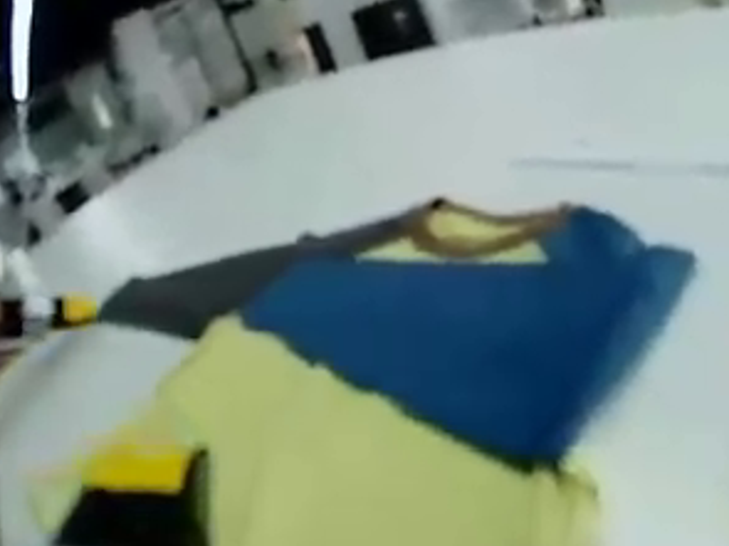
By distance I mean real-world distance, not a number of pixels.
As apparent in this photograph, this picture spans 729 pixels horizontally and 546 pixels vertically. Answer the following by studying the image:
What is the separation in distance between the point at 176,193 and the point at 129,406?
688 mm

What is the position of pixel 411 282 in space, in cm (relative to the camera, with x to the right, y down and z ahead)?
(3.2, 0.7, 35.9)

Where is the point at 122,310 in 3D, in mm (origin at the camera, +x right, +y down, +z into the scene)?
(-298, 50, 585)

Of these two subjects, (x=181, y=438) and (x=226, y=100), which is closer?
(x=181, y=438)

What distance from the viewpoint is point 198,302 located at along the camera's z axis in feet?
1.648

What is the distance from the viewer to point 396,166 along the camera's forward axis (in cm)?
59.2

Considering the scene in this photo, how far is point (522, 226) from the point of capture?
14.29 inches

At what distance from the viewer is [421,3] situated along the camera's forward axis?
2572 millimetres

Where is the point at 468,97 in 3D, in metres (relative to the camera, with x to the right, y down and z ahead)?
(0.149, -0.260, 0.724)

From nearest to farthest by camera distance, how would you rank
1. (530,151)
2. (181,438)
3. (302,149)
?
1. (181,438)
2. (530,151)
3. (302,149)

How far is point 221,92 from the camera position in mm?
6279

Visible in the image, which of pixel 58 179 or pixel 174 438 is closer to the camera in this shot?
pixel 174 438

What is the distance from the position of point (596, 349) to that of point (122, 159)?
252.13 inches

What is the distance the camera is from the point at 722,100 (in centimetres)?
39.6

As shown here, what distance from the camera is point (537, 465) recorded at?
0.658 feet

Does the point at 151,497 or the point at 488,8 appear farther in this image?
the point at 488,8

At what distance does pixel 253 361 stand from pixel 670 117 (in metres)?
0.427

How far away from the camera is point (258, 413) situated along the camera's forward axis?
1.035ft

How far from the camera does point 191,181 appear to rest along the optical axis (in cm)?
103.6

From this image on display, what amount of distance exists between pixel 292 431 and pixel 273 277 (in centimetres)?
20.7

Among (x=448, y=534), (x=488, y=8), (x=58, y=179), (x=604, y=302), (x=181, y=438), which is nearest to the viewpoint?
(x=448, y=534)

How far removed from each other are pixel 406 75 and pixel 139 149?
5.619 m

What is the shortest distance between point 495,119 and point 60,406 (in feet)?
1.934
